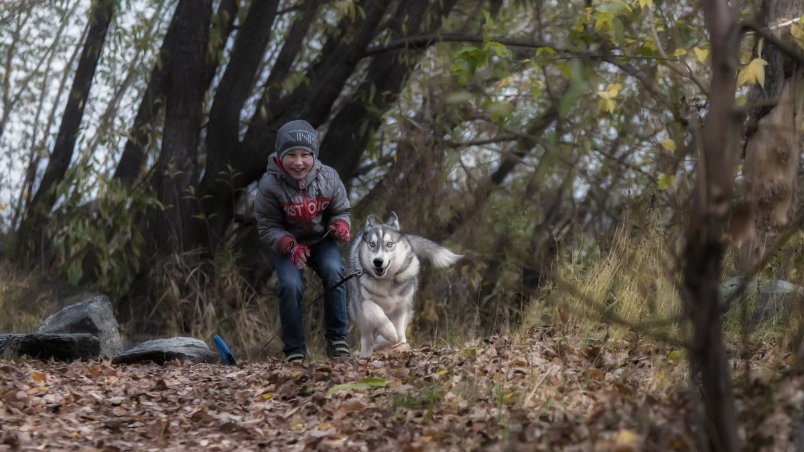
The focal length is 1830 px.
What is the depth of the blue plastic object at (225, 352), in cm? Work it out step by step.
Edges: (218, 334), (229, 365)
Physical size: about 27.5 cm
Size in the image = sqrt((229 - 218)^2 + (365 - 334)^2) = 33 px
Distance = focal length * physical size / size in the image = 1830 * 27.5 / 33 = 1525.0 cm
